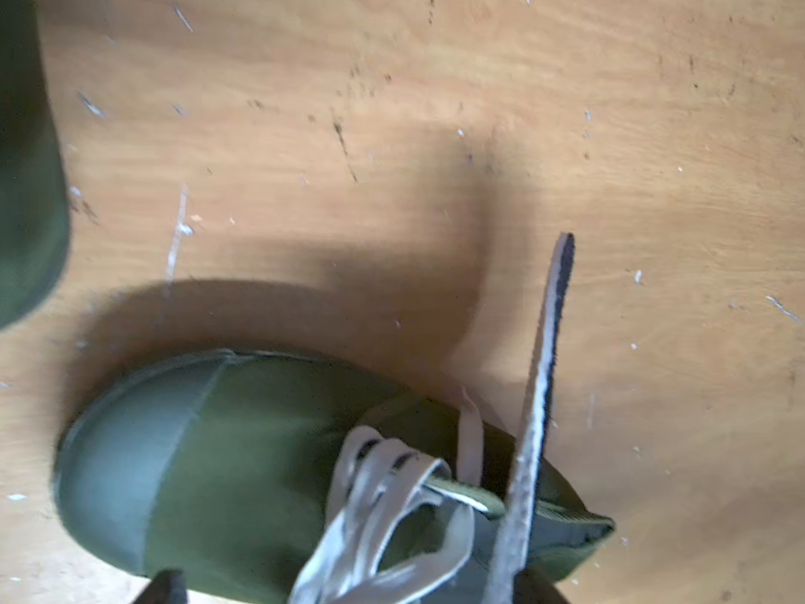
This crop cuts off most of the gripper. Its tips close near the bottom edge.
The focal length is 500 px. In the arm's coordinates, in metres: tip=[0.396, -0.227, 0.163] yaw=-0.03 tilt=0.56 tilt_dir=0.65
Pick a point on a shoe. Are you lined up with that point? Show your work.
Shoe: at (229, 450)
Spot straight below the gripper: (212, 416)
Offset right in the picture: about 0.006 m
Offset up in the picture: about -0.014 m
Picture right, in the arm's axes = (cos(yaw), sin(yaw)) = (cos(-0.03), sin(-0.03)) = (1.000, -0.030)
Picture up, in the arm's axes = (-sin(yaw), cos(yaw)) = (0.030, 1.000)
Move = offset right * picture right + offset up * picture up = 0.006 * (1.000, -0.030) + (-0.014) * (0.030, 1.000) = (0.006, -0.014) m
Goal = tip + move = (0.396, -0.227) + (0.006, -0.014) = (0.402, -0.241) m
Distance to move = sqrt(0.006^2 + (-0.014)^2) = 0.015 m
Lined up (within 0.02 m)? 0.015 < 0.02, so yes
